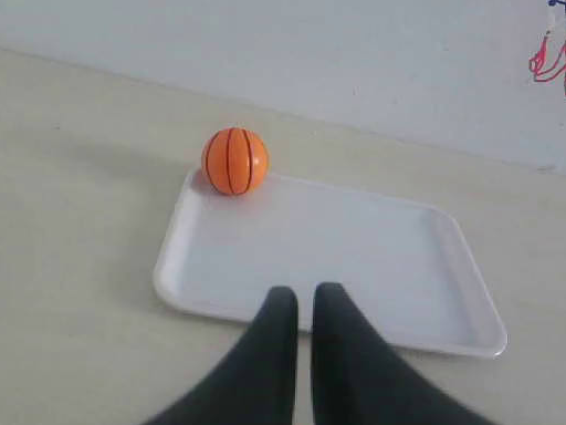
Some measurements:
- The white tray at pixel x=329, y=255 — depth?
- 17.9 inches
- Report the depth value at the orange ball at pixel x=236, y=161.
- 18.6 inches
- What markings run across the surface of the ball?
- Dark curved lines
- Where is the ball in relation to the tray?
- The ball is at the far left corner of the tray.
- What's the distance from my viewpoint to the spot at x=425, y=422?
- 2.6 inches
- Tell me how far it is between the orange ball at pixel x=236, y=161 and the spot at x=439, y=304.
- 8.2 inches
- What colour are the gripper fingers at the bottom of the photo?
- Black
